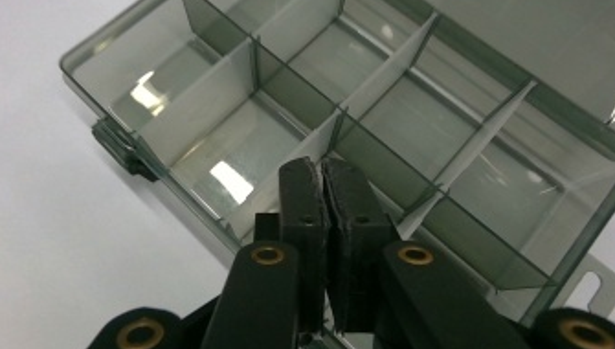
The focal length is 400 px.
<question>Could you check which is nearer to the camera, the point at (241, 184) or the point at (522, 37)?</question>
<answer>The point at (241, 184) is the nearer one.</answer>
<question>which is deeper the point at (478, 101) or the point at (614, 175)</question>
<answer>The farther one is the point at (478, 101).</answer>
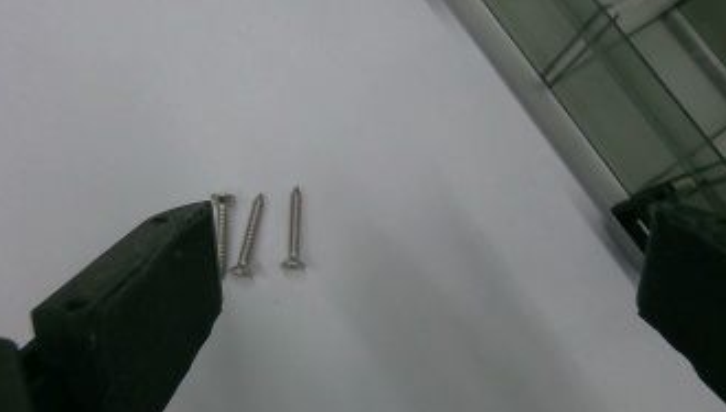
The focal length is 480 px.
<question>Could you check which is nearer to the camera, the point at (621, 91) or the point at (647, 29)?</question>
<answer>The point at (621, 91) is the nearer one.</answer>
